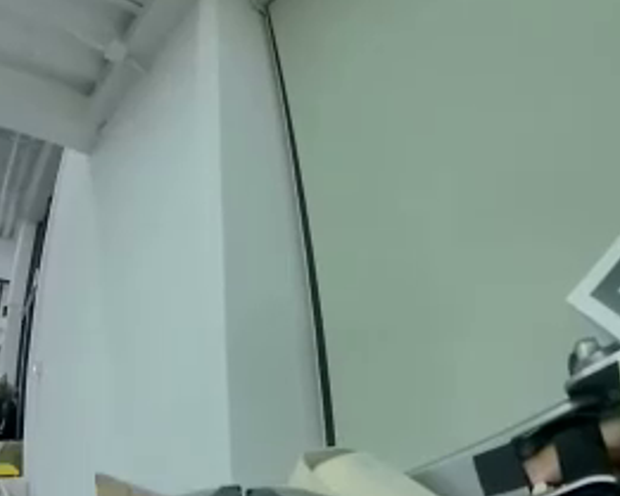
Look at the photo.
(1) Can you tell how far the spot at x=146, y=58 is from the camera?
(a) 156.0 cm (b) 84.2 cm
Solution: (a) 156.0 cm
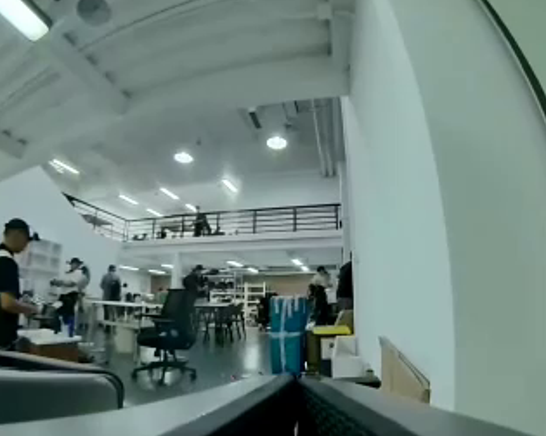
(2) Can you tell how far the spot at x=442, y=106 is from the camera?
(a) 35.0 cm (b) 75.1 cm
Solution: (a) 35.0 cm
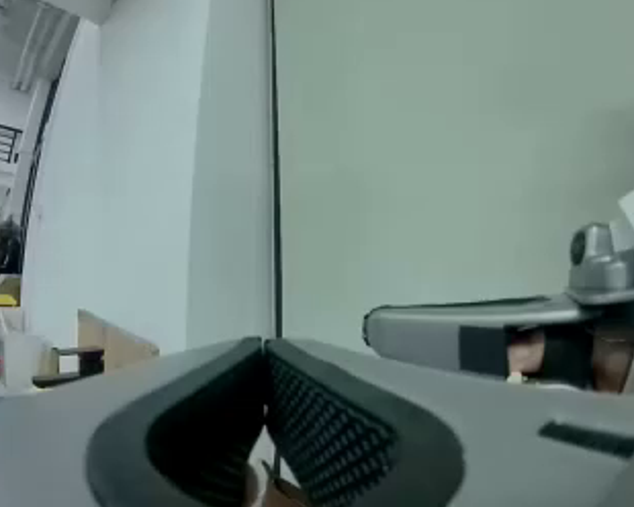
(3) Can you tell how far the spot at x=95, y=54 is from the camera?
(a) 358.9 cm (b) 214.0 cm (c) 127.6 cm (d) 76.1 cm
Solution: (c) 127.6 cm
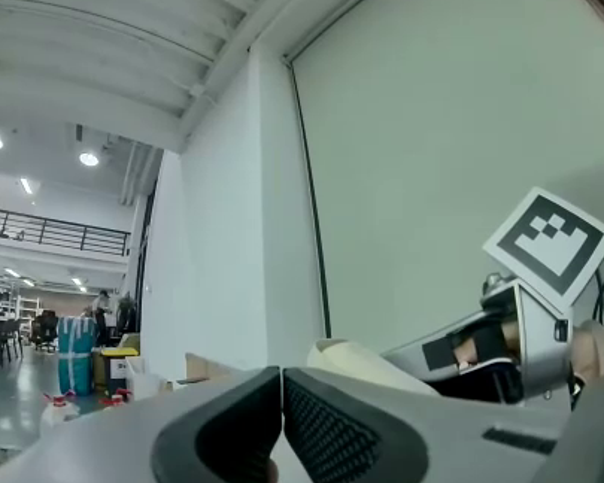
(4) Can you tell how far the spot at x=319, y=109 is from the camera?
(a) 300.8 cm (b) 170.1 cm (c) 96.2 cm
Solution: (c) 96.2 cm
